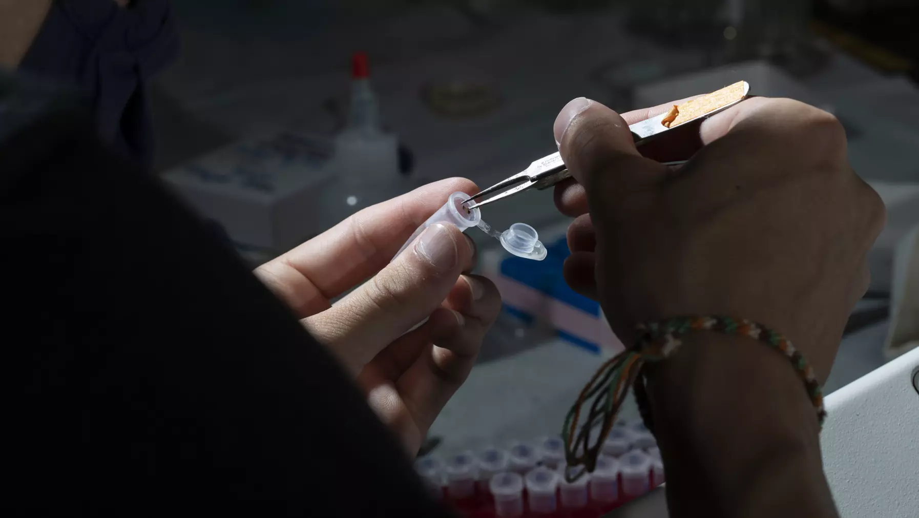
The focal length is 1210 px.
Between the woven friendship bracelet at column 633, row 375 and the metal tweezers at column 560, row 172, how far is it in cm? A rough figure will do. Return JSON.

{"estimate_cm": 9}

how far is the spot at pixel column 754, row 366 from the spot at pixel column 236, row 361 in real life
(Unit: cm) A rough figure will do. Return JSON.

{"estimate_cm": 16}

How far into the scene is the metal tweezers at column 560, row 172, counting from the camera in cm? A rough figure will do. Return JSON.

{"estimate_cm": 43}

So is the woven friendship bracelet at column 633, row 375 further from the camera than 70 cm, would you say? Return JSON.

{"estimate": false}

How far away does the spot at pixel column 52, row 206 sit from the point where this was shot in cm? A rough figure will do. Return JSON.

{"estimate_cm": 29}

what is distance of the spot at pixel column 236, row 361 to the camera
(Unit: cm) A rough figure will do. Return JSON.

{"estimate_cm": 29}

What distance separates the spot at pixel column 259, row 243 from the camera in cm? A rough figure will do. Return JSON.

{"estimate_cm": 64}

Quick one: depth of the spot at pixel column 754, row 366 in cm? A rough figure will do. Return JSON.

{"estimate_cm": 37}

